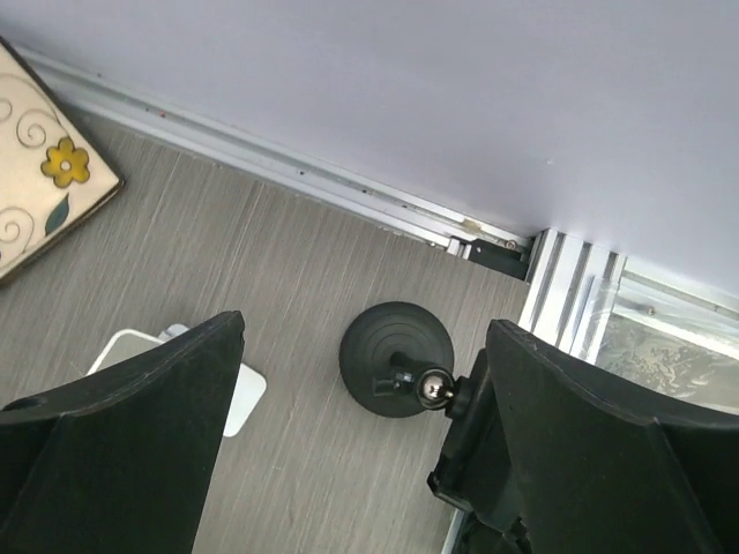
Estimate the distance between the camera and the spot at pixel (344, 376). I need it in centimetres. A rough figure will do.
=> 43 cm.
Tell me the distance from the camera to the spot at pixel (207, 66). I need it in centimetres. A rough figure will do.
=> 38 cm.
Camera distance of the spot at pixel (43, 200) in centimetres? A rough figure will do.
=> 43 cm.
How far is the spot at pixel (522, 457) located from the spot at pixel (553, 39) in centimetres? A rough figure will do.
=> 20 cm.
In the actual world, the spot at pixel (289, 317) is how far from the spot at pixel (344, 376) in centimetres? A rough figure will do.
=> 8 cm.
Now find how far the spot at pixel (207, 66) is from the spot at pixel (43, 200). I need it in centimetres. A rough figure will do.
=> 21 cm.
